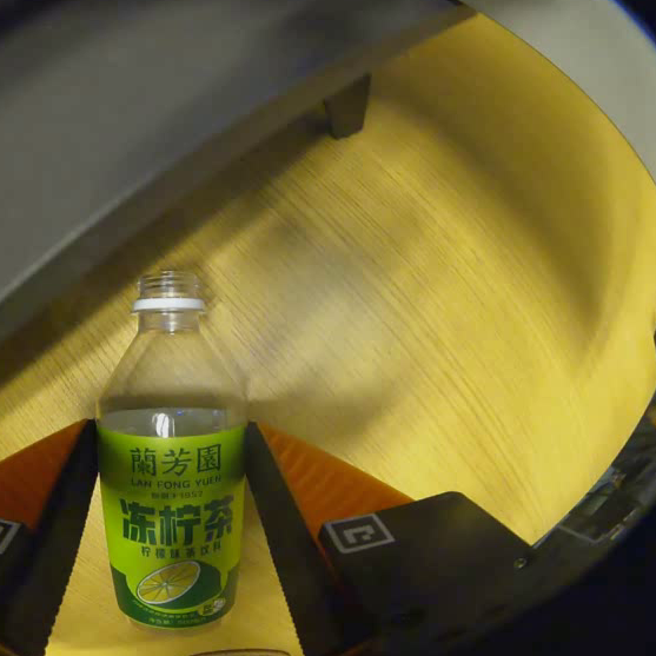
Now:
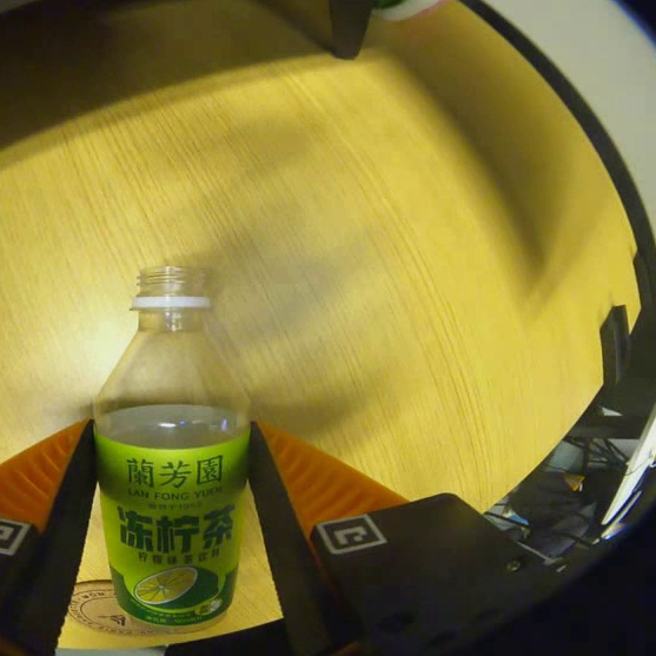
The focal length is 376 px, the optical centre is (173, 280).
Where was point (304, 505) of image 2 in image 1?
on the gripper
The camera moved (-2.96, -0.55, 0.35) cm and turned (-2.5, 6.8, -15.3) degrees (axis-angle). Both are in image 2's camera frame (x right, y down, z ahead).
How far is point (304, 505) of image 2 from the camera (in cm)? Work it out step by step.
Match in image 1: it moves with the camera, so can't triangulate
Depth by eye ≈ 7.7 cm
